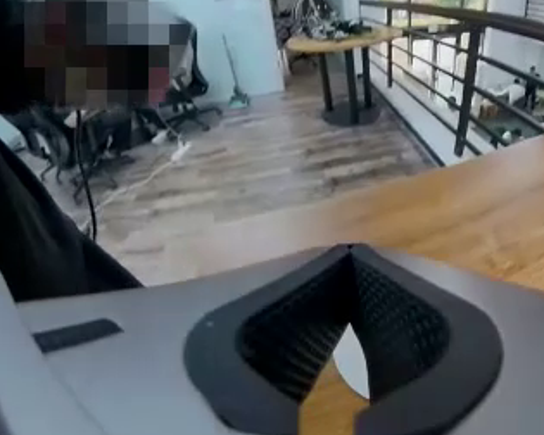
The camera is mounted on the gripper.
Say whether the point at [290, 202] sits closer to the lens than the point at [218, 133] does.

Yes.

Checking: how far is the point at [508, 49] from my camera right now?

The camera sees the point at [508, 49] at a depth of 9.5ft.

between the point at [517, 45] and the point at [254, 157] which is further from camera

Of the point at [517, 45] and the point at [254, 157], the more remote from the camera is the point at [517, 45].

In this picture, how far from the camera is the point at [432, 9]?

The depth of the point at [432, 9] is 2.9ft.

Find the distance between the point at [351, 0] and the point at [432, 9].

The Euclidean distance from the point at [351, 0] to the point at [432, 9] measures 4.2ft.

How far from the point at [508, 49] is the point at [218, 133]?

The distance separating the point at [218, 133] and the point at [508, 49] is roughly 18.0ft.

